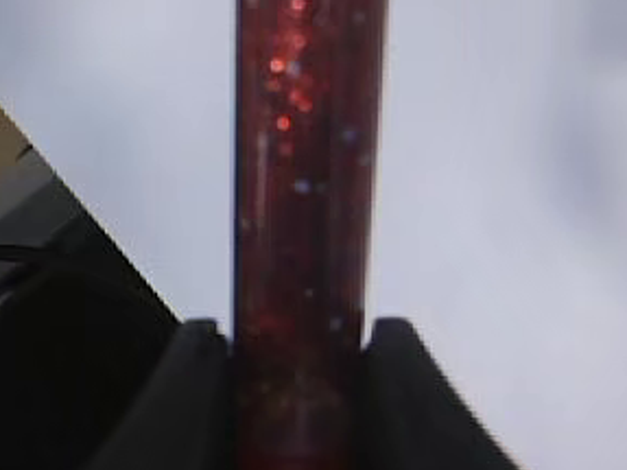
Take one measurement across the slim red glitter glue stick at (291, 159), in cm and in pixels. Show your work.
Actual size: about 1.3 cm
Edges: (237, 157), (372, 164)
Size in pixels = sqrt((372 - 237)^2 + (164 - 157)^2) = 135 px
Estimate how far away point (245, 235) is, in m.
0.101
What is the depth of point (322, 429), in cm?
10.6
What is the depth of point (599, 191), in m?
0.268
